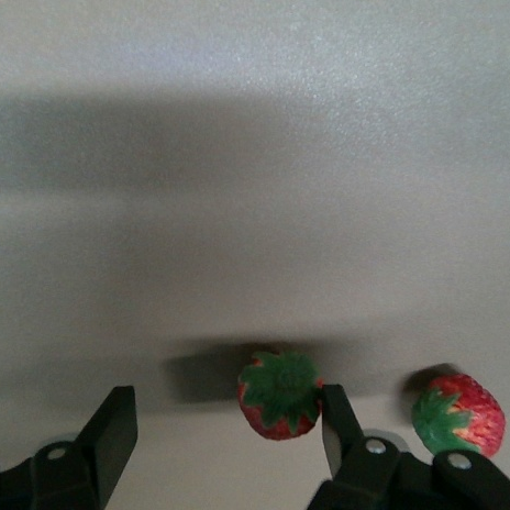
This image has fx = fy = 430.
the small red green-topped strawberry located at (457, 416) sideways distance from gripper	8.2 centimetres right
